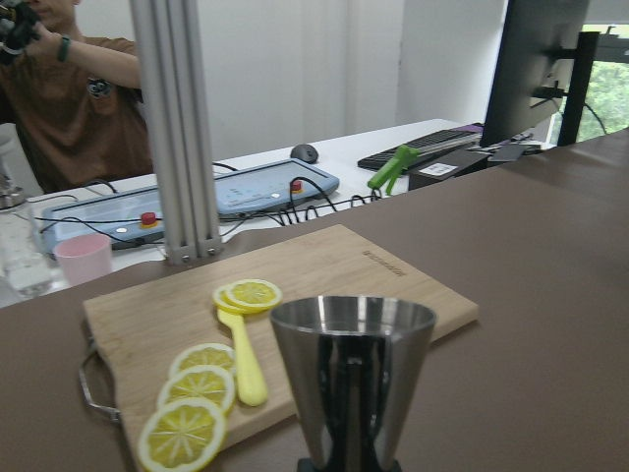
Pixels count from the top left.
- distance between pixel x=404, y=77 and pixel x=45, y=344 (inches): 86.5
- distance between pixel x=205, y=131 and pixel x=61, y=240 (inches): 17.8
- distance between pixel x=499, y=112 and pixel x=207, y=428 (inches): 31.9
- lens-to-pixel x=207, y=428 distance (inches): 12.5
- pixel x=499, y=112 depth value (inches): 35.0
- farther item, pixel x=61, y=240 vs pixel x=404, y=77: pixel x=404, y=77
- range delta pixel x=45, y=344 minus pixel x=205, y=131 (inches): -3.3
